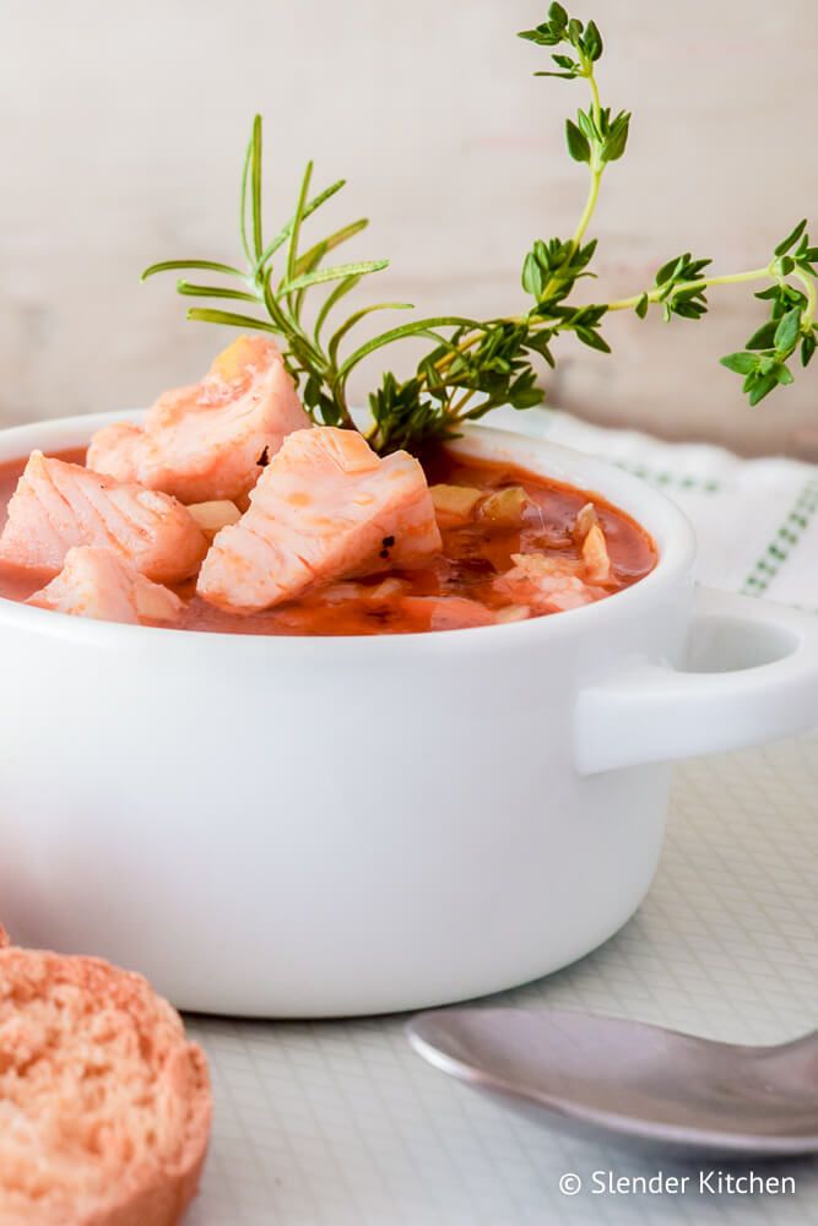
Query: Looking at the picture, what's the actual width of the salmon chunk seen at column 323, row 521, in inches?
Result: 1 inch.
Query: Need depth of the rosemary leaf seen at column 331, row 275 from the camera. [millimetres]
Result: 426 millimetres.
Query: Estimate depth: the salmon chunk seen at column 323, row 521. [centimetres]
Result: 40 centimetres.
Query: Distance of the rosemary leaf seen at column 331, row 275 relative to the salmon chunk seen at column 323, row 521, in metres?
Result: 0.05 metres.
